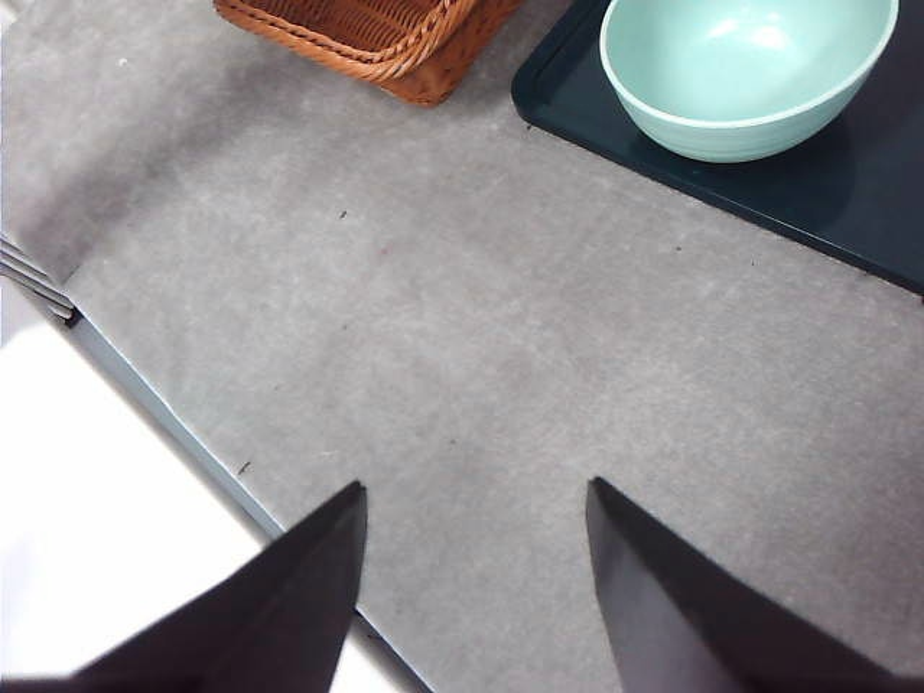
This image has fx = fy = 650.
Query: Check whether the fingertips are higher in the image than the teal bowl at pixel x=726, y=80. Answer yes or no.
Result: No.
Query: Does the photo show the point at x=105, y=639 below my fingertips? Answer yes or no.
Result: Yes.
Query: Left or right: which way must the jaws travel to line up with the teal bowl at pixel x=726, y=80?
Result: Right.
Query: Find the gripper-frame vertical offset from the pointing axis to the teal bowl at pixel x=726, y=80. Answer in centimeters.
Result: Up: 7.7 centimetres.
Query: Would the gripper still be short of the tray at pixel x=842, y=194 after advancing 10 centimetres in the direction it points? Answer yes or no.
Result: Yes.
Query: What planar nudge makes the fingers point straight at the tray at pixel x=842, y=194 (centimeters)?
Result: Right: 16.7 centimetres, then up: 2.8 centimetres.
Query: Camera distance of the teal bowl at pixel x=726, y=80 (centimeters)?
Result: About 34.0 centimetres.
